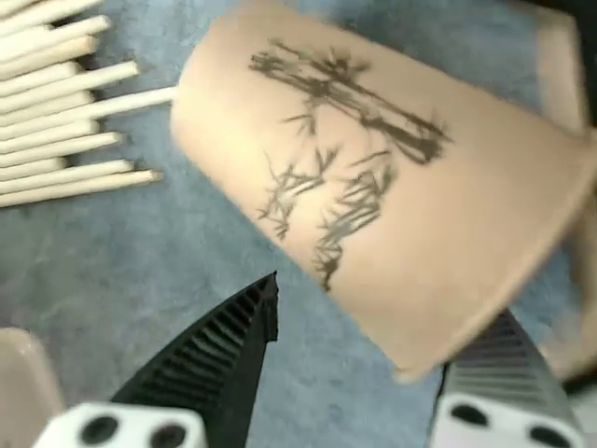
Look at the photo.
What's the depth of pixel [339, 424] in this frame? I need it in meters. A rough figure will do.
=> 0.17 m
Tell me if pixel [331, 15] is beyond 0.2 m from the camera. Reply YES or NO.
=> NO
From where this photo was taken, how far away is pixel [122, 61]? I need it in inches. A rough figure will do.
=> 6 in
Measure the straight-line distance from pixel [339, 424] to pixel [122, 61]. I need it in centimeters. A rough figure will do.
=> 16 cm
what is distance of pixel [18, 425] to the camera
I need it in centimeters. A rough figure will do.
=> 19 cm
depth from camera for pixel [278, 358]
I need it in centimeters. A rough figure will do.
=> 17 cm
